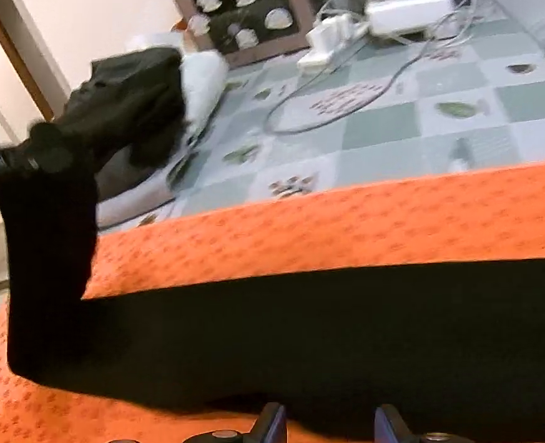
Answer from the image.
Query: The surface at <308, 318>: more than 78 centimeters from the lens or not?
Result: no
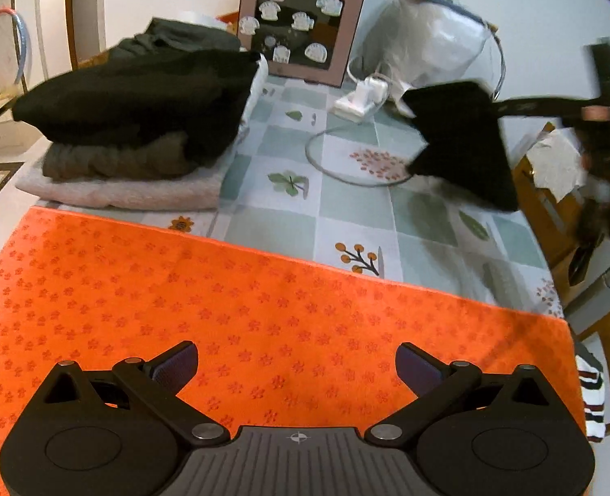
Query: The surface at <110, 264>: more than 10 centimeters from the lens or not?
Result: yes
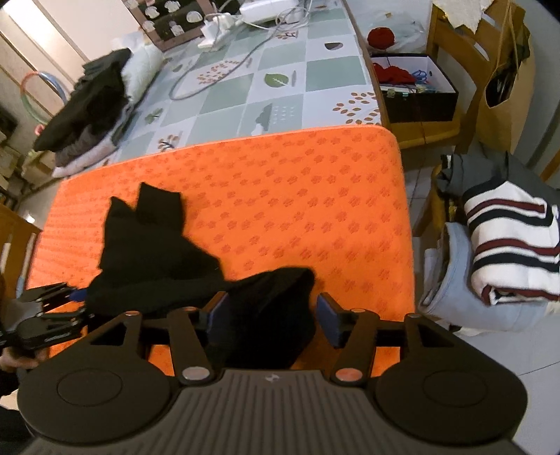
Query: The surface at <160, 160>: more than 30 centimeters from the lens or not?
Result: yes
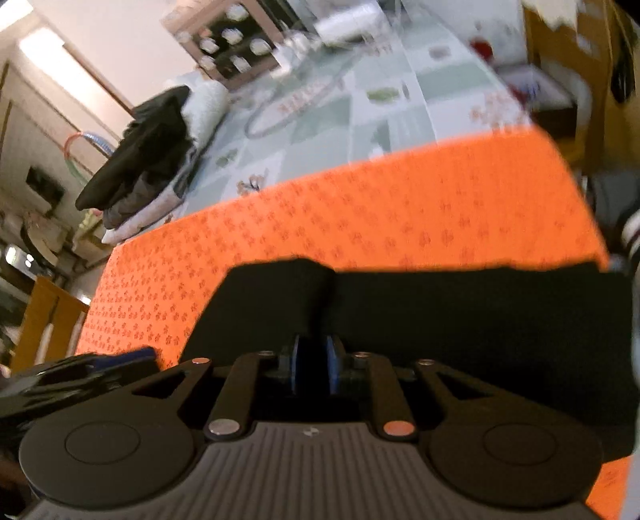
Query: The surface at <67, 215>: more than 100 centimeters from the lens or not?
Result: yes
